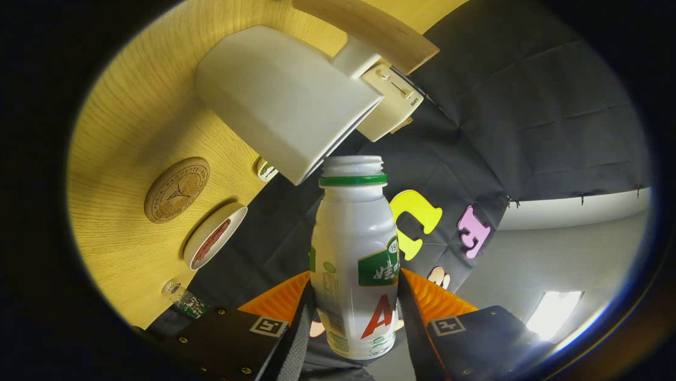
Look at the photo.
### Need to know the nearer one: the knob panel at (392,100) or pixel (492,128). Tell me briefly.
Looks like the knob panel at (392,100).

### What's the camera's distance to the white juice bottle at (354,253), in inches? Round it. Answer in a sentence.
It's roughly 4 inches from the lens.

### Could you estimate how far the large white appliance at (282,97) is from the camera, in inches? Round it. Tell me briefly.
Roughly 3 inches.

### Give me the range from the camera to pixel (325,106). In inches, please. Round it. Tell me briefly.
Estimated at 3 inches.

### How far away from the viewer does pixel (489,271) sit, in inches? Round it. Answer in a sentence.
I'd say 55 inches.

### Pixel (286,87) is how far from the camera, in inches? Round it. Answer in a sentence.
It's roughly 3 inches from the lens.

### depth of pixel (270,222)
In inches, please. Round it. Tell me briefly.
Roughly 29 inches from the viewpoint.

